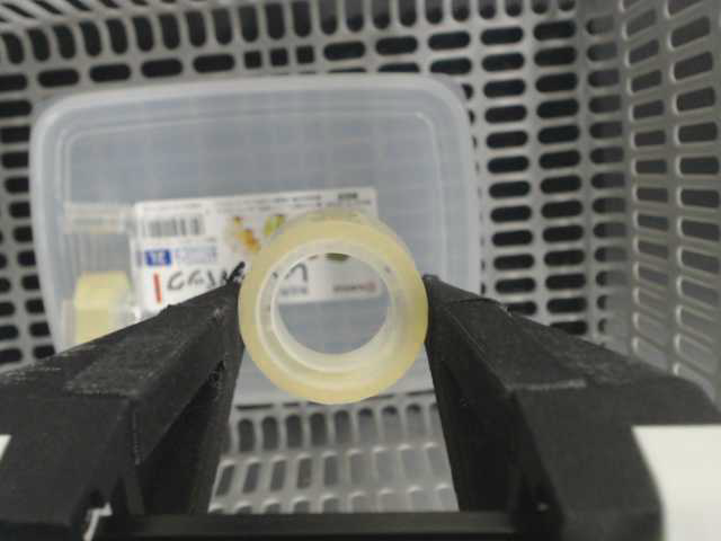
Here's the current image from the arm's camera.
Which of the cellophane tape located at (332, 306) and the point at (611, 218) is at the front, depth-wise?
That's the cellophane tape located at (332, 306).
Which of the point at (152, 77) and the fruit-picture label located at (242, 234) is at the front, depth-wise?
That's the fruit-picture label located at (242, 234).
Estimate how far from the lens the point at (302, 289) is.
The depth is 340 mm.
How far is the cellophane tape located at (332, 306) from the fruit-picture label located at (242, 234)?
The distance is about 54 mm.
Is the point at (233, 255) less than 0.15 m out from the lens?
no
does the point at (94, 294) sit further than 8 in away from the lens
yes
